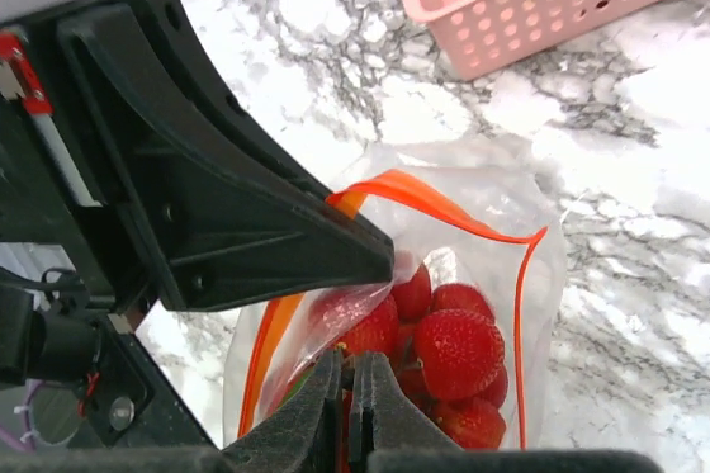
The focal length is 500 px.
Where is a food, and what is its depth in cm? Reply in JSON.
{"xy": [457, 345], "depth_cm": 18.7}
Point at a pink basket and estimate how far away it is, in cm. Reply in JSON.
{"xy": [484, 29], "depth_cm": 33.0}
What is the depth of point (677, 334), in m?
0.29
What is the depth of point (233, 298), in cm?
19.0
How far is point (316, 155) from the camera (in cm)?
43.4
